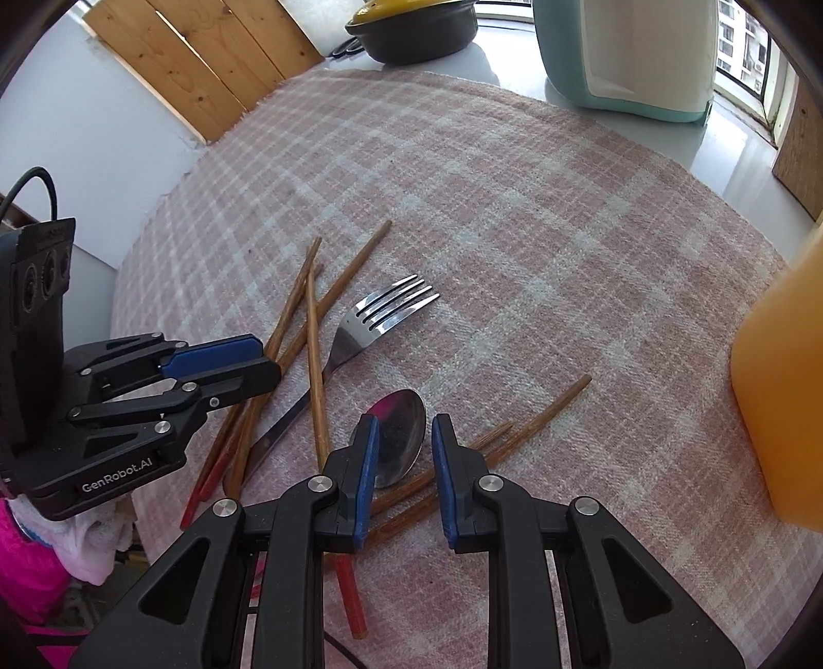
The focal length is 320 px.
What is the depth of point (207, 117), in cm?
36.6
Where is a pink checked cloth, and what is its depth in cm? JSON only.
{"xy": [572, 251], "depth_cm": 13.7}
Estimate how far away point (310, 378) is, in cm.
15.7
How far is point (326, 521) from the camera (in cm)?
6.7
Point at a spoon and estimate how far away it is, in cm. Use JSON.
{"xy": [401, 412], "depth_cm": 12.5}
